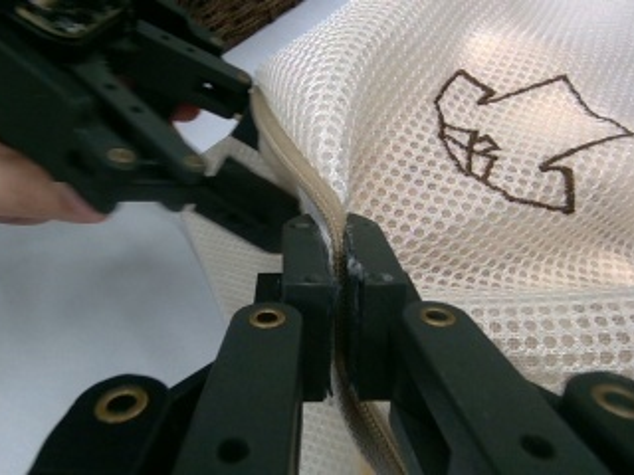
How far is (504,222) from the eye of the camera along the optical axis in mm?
181

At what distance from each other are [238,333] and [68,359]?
0.21m

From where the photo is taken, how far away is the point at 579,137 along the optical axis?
8.03 inches

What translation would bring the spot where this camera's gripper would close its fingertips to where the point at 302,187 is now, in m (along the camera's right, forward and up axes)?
(-0.009, 0.014, 0.023)

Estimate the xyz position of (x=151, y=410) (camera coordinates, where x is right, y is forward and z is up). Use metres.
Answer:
(-0.022, 0.056, -0.023)

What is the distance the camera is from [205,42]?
176mm

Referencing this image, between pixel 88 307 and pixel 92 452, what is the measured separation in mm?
222

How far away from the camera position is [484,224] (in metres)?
0.18

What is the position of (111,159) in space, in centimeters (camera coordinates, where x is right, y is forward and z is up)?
(-5.9, 12.2, 2.3)

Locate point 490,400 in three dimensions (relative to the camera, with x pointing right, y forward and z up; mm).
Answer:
(22, 56, -21)

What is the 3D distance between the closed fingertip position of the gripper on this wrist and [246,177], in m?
0.05

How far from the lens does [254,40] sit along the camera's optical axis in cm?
35.2

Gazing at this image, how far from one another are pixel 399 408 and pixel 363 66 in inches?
5.37

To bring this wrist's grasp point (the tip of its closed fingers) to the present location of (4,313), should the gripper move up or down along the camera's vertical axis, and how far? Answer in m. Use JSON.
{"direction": "down", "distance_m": 0.038}

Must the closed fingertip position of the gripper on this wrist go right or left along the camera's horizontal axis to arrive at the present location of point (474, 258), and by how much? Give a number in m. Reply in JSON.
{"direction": "right", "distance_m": 0.060}

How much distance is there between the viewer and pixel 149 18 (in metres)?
0.17

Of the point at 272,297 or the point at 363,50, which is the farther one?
the point at 363,50

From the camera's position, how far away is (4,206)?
0.15 meters

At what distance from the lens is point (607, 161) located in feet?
0.65

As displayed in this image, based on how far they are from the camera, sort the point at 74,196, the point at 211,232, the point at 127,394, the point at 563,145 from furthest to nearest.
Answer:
1. the point at 211,232
2. the point at 563,145
3. the point at 74,196
4. the point at 127,394

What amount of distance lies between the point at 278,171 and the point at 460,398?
0.11 meters

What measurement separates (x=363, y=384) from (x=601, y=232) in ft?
0.54

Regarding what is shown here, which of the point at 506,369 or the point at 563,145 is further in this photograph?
the point at 563,145

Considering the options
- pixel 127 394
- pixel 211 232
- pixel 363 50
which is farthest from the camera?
pixel 211 232

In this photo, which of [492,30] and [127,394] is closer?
[127,394]

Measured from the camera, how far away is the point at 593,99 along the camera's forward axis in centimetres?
21.7

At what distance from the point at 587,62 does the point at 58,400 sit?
32.5 centimetres
